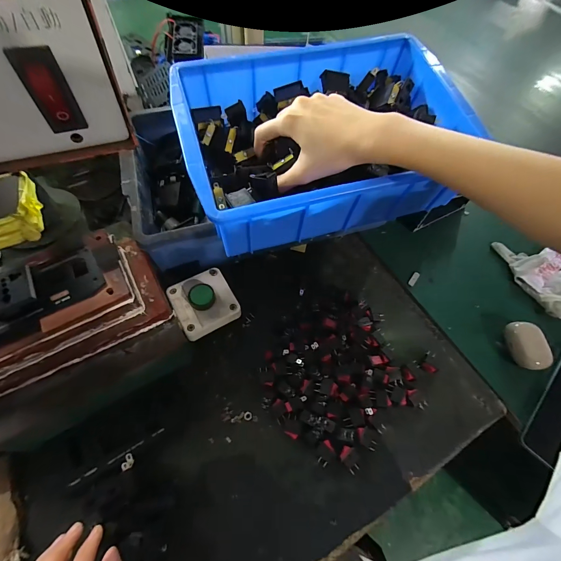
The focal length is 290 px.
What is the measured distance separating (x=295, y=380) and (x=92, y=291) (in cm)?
23.1

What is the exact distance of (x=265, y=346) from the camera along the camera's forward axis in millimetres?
361

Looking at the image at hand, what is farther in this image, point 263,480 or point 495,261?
point 495,261

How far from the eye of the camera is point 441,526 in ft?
2.875

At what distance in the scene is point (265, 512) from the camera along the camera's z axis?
0.294m

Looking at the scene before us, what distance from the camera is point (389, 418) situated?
331mm

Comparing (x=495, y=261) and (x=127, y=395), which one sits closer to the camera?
(x=127, y=395)

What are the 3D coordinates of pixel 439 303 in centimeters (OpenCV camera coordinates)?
(22.4, 3.2, 41.0)

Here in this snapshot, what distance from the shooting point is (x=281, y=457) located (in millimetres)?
315

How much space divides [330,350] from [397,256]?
0.619ft

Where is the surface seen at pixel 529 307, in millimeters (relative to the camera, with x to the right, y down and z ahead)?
(352, 38, 412)

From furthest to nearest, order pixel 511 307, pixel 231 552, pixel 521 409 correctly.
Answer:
pixel 511 307 → pixel 521 409 → pixel 231 552

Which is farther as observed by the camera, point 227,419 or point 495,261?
point 495,261

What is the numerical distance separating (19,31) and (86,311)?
0.217 meters

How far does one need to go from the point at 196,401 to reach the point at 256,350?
0.089 metres

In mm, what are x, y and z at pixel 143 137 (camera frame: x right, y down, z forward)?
(-206, -216, 439)

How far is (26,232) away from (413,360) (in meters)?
0.393

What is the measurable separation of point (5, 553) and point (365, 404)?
1.211 feet

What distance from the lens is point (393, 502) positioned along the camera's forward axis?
0.987ft

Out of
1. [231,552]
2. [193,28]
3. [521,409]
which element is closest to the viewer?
[231,552]

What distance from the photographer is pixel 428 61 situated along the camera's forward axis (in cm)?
33.0

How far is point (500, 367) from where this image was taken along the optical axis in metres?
0.370

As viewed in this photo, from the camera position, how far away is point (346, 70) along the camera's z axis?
358 mm
